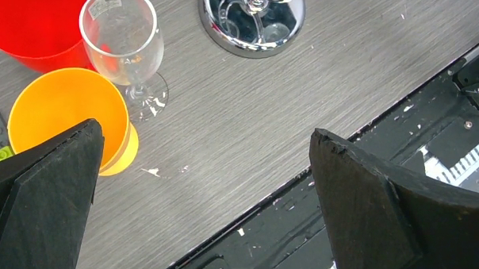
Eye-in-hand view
1. Looking at a transparency of this image from the side where it reads correctly, is the orange cup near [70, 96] to the right or left?
Left
2. If the orange cup were pushed to the right in the image, would it end up nearer the photo's centre?
Yes
